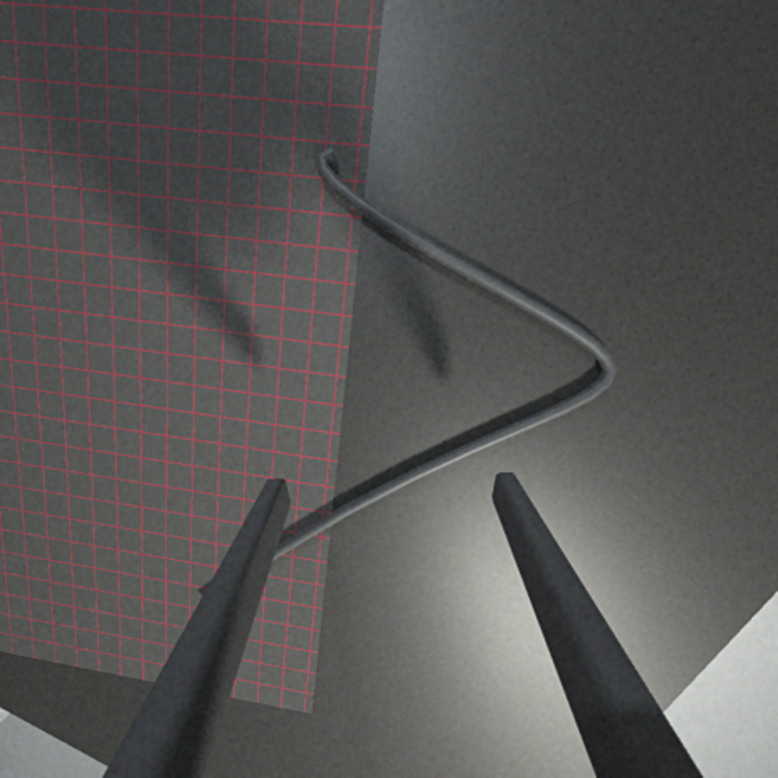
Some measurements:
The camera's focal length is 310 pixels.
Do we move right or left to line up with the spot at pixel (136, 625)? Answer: left
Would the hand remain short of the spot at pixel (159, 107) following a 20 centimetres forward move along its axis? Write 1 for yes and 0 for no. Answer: 0
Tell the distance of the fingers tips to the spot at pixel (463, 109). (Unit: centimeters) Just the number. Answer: 17.2
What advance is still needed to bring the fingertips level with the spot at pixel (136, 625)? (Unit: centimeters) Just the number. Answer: 1.6
